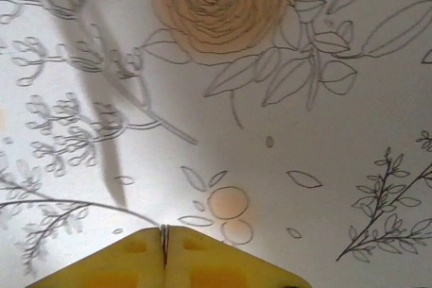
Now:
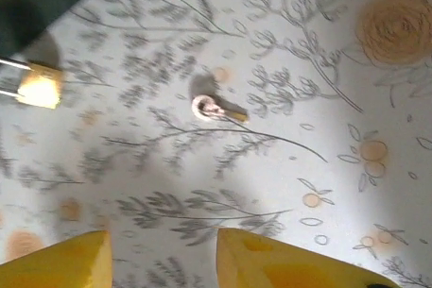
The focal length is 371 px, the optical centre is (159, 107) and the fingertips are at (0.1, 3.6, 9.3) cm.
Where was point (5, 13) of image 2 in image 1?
out of view
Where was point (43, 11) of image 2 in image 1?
out of view
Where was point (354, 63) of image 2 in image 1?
[165, 65]
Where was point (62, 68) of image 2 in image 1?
out of view
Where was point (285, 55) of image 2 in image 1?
[63, 71]
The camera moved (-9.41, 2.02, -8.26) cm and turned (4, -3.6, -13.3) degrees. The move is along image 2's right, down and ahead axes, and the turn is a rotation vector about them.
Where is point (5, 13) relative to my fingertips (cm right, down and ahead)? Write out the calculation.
In image 1: out of view, so can't triangulate
Estimated depth ≈ 22.4 cm
Right of the camera = (x − centre x) × depth ÷ focal length = (5 − 159) × 22.4 ÷ 371 = -9.3 cm
Down from the camera = (y − centre y) × depth ÷ focal length = (13 − 107) × 22.4 ÷ 371 = -5.7 cm
From the fingertips = (right, down, depth) − fingertips = (-9.3, -5.7, 22.4) − (0.1, 3.6, 9.3) = (-9.4, -9.3, 13.1) cm
Would closing now pinch that exact spot? no
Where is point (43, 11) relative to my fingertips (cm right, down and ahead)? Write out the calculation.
In image 1: out of view, so can't triangulate
Estimated depth ≈ 24.5 cm
Right of the camera = (x − centre x) × depth ÷ focal length = (43 − 159) × 24.5 ÷ 371 = -7.7 cm
Down from the camera = (y − centre y) × depth ÷ focal length = (11 − 107) × 24.5 ÷ 371 = -6.3 cm
From the fingertips = (right, down, depth) − fingertips = (-7.7, -6.3, 24.5) − (0.1, 3.6, 9.3) = (-7.8, -9.9, 15.2) cm
Would closing now pinch that exact spot? no
